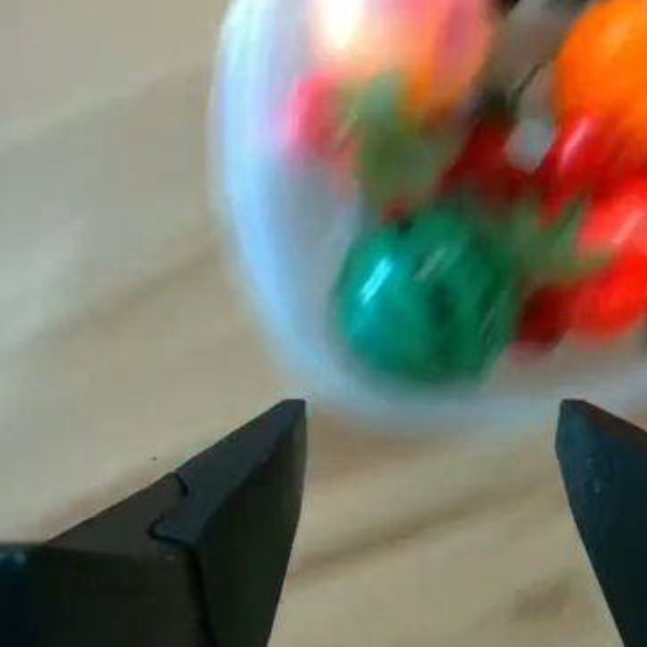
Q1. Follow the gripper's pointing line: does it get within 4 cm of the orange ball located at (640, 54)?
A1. no

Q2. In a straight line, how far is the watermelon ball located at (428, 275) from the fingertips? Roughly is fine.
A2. About 6 cm from the watermelon ball located at (428, 275).

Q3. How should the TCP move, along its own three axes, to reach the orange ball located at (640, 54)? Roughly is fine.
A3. Measured from the fingertips in the gripper frame, the orange ball located at (640, 54) lies 6 cm right, 7 cm up and 8 cm forward.

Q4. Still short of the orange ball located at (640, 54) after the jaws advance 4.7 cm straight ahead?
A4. yes

